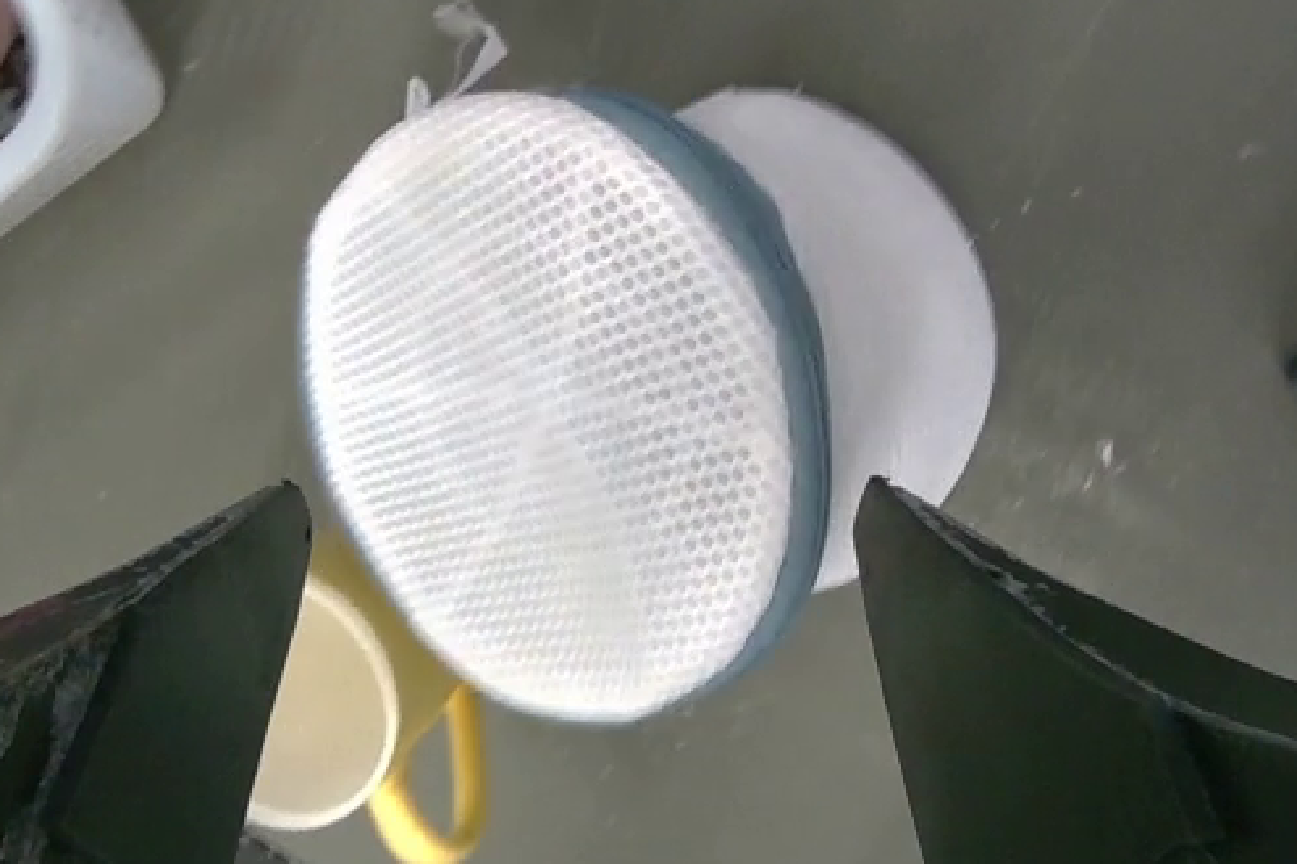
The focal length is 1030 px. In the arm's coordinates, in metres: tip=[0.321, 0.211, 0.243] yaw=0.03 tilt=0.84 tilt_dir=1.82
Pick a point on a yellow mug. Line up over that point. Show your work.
Yellow mug: pixel (363, 689)
Going straight down, the gripper lands at: (664, 438)
Offset right in the image ≈ -0.103 m
Offset up in the image ≈ -0.089 m
Image right, in the arm's axes = (cos(yaw), sin(yaw)) = (cos(0.03), sin(0.03)) = (1.000, 0.030)
Image up, in the arm's axes = (-sin(yaw), cos(yaw)) = (-0.030, 1.000)
Move = offset right × image right + offset up × image up = -0.103 × (1.000, 0.030) + (-0.089) × (-0.030, 1.000) = (-0.100, -0.092) m
Target = tip + move = (0.321, 0.211) + (-0.100, -0.092) = (0.221, 0.119) m
Length of the move = √((-0.100)² + (-0.092)²) = 0.136 m
Already lined up (within 0.02 m)? 0.136 ≥ 0.02, so no
